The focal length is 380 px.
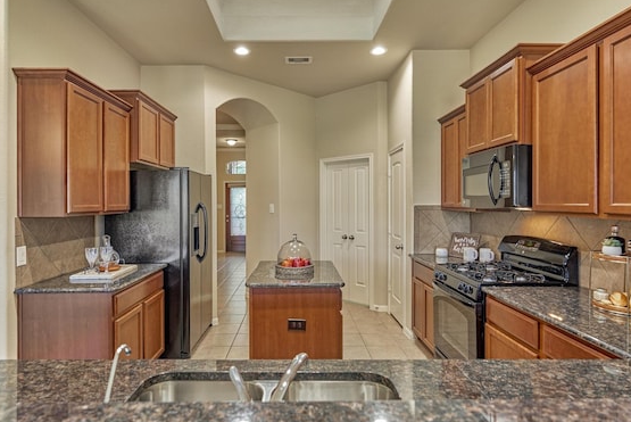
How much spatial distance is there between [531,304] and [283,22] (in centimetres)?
318

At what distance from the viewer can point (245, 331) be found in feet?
13.8

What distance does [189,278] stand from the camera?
3.45 m

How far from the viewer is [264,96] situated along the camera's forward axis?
5072 mm

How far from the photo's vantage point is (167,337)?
135 inches

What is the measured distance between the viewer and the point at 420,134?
4.02 meters

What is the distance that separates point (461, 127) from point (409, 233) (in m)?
1.19

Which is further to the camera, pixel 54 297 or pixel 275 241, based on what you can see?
pixel 275 241

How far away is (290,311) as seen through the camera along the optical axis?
2.72 metres

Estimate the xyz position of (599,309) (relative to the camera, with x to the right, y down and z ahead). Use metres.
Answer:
(1.42, 0.49, 2.01)

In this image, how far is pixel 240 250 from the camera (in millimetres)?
10707

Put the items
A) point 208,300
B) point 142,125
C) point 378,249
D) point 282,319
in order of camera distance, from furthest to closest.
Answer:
1. point 378,249
2. point 208,300
3. point 142,125
4. point 282,319

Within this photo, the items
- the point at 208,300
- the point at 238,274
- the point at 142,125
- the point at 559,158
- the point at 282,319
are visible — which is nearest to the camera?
the point at 559,158

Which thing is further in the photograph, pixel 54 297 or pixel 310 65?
pixel 310 65

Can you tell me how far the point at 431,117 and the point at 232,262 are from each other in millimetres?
6259

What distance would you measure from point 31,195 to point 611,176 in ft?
10.6

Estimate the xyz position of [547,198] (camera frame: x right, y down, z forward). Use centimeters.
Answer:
(141, -8, 241)

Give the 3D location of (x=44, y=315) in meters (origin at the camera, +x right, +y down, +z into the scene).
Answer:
(-1.71, 0.66, 2.36)

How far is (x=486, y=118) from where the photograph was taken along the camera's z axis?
2.93m

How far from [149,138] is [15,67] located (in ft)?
3.97

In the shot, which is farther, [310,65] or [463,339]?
[310,65]

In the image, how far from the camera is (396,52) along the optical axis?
160 inches

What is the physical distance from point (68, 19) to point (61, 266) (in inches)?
75.9
